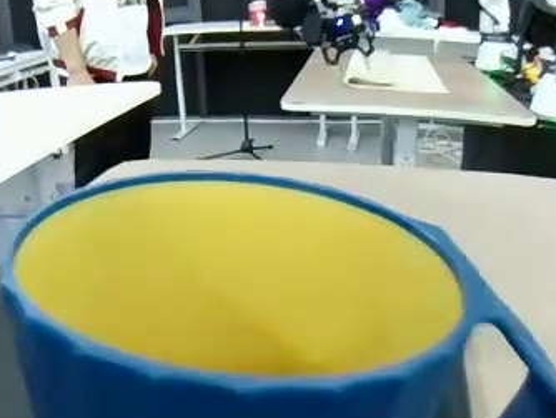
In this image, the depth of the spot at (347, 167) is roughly 553 mm.
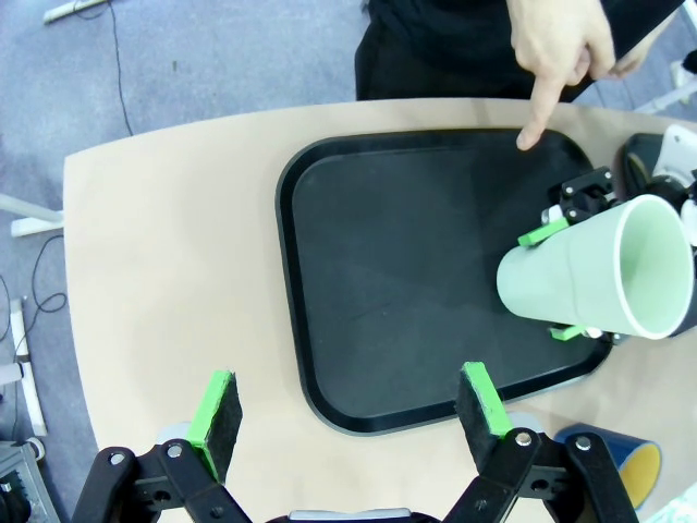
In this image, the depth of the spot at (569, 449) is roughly 90 mm.
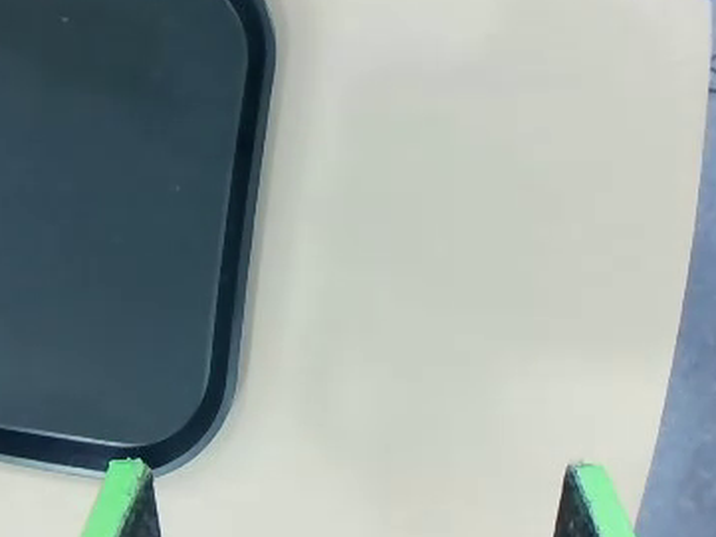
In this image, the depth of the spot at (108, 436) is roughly 343 mm.
